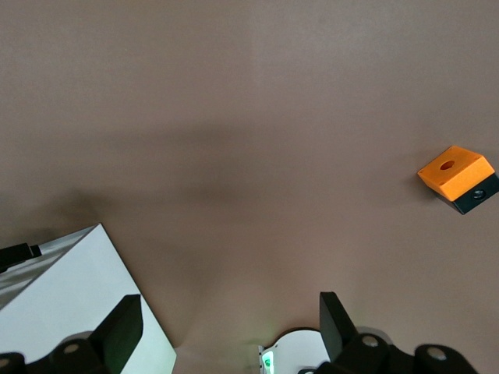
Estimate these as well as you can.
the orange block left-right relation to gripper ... right
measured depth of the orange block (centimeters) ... 44.7
